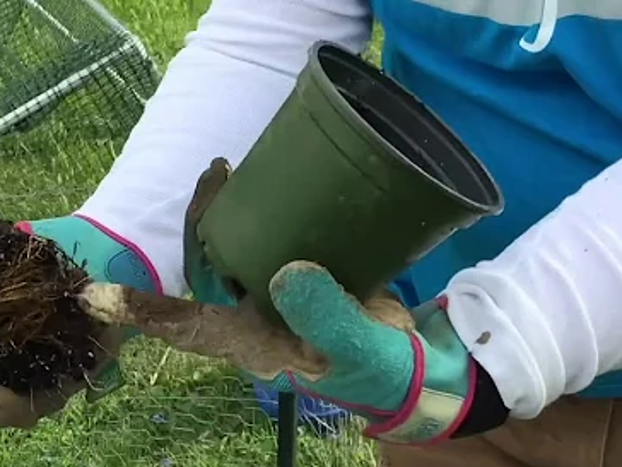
**please estimate depth for the teal gardening glove at pixel (364, 348)
Reply in plain English.**
1.12 m from the camera.

**please estimate depth for the surface at (559, 151)
Reply in plain English.**
1.24 m from the camera.

**please estimate depth for the green plastic pot at pixel (340, 185)
Reply in plain English.**
1.11 m from the camera.

**please estimate depth for the surface at (475, 81)
Reply in plain English.**
1.27 m from the camera.

**please estimate depth for the surface at (105, 298)
Reply in plain English.**
1.19 m from the camera.

**please estimate depth for the surface at (467, 11)
Reply in plain English.**
1.23 m from the camera.

**Calculate the distance from the teal gardening glove at pixel (364, 348) to the green plastic pot at pixel (340, 185). Reply in plain English.**
0.09 m

